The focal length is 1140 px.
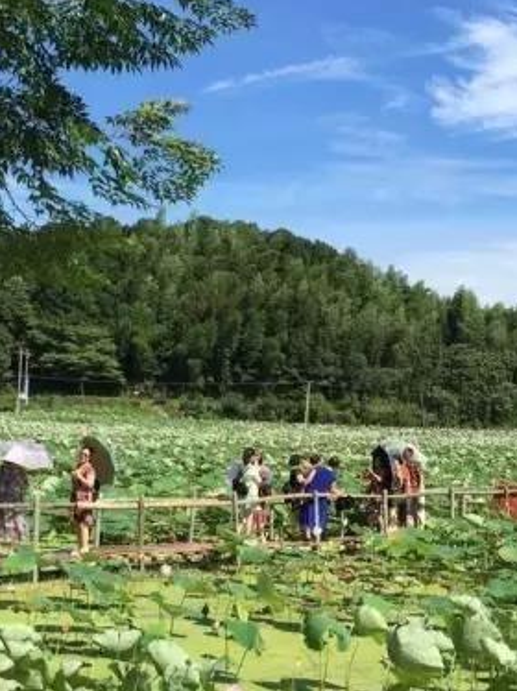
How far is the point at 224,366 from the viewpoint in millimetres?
65772

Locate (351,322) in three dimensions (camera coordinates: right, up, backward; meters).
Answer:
(5.40, 1.29, -67.80)

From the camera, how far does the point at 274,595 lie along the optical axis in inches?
248

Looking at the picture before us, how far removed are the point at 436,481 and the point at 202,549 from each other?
11391mm

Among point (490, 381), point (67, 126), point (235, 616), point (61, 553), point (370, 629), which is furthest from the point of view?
point (490, 381)

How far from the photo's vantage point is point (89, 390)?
65668mm

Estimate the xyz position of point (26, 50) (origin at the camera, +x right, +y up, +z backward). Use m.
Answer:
(-0.70, 0.88, -3.46)

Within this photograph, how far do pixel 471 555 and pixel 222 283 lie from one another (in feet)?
200

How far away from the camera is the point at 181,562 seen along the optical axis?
418 inches

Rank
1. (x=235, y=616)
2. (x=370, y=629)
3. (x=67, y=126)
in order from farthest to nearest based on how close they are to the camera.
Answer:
(x=235, y=616) > (x=370, y=629) > (x=67, y=126)

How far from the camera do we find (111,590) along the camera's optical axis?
7463mm

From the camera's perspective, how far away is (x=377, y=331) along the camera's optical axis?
221 feet

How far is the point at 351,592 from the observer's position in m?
9.08

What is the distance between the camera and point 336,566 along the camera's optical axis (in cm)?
1030

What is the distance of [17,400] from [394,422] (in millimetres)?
20434

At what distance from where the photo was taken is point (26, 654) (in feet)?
13.8

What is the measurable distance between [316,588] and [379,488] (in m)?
3.95

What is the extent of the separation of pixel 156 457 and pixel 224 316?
47.4 metres

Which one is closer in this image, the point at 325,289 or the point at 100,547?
the point at 100,547

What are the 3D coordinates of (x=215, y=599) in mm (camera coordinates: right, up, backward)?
(-333, -1952, -8683)

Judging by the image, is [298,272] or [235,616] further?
[298,272]

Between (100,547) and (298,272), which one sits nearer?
(100,547)

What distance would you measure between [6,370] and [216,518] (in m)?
53.9
